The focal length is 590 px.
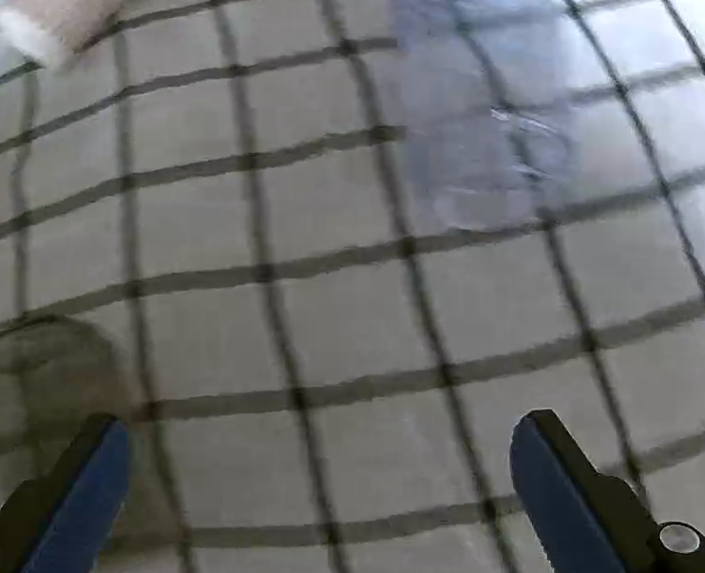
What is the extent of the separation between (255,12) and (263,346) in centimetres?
17.3

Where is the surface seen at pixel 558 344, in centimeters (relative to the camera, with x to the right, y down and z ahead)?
(8.0, 2.3, 21.6)

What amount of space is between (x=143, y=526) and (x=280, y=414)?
0.074 metres

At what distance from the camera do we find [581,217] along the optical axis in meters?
0.230

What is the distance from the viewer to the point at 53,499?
0.079 metres

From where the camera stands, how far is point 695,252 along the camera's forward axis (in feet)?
0.722

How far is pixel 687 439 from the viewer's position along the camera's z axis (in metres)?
0.200

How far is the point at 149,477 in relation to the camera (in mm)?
216

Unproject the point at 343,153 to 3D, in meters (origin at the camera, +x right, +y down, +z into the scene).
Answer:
(-0.004, -0.057, 0.248)

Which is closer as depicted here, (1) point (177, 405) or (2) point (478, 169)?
(2) point (478, 169)

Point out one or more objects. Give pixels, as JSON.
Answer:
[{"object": "clear bluish glass", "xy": [479, 76]}]

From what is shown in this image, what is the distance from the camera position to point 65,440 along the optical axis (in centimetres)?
22.3

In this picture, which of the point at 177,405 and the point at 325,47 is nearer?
the point at 177,405

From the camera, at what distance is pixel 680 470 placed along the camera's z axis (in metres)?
0.197

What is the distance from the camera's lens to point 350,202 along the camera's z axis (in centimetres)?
24.1

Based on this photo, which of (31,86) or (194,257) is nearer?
(194,257)

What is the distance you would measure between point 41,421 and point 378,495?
147 millimetres

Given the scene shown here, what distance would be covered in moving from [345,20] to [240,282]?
0.463ft
